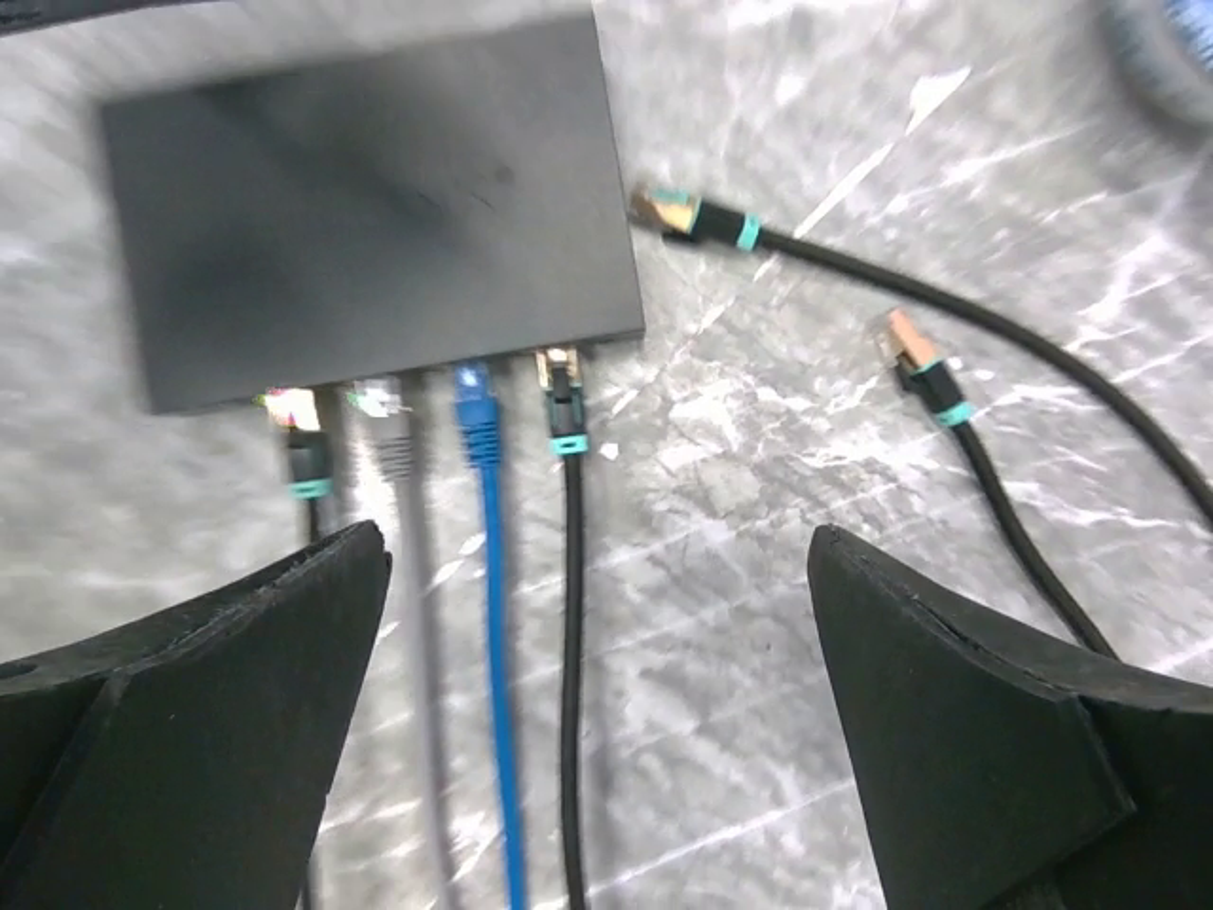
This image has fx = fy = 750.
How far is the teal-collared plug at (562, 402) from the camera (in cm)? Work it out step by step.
Actual size ~ 3.4 cm
Edge pixels: (556, 350), (569, 456)
Apparent size = sqrt((569 - 556)**2 + (456 - 350)**2) = 107 px
Depth = focal length * actual size / apparent size = 750 * 3.4 / 107 = 23.8 cm
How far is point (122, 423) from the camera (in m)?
0.255
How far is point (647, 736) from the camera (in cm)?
25.8
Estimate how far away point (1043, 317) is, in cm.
25.2
